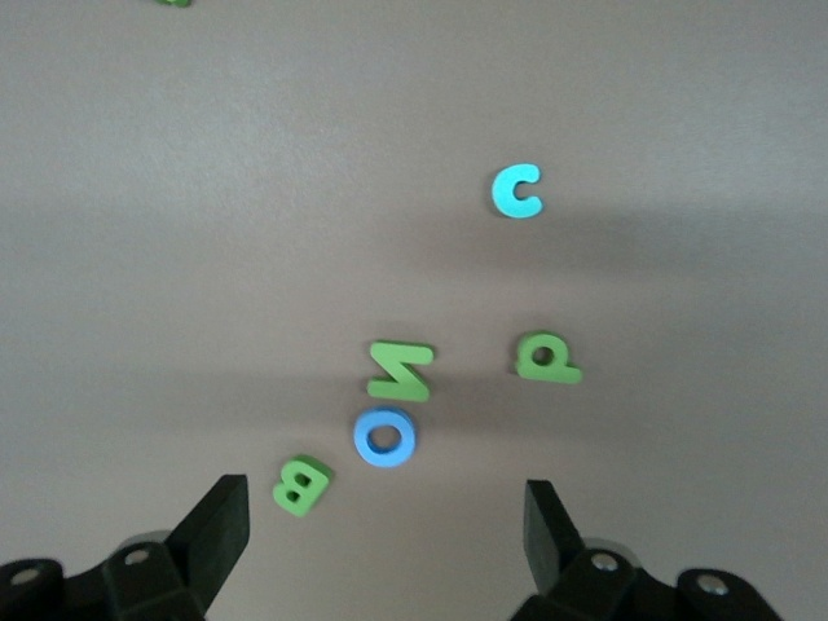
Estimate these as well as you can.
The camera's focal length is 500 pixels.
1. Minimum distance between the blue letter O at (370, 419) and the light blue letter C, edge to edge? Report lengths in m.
0.112
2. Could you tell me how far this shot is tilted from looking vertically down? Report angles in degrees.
13
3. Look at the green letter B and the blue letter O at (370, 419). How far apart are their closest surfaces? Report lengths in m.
0.022
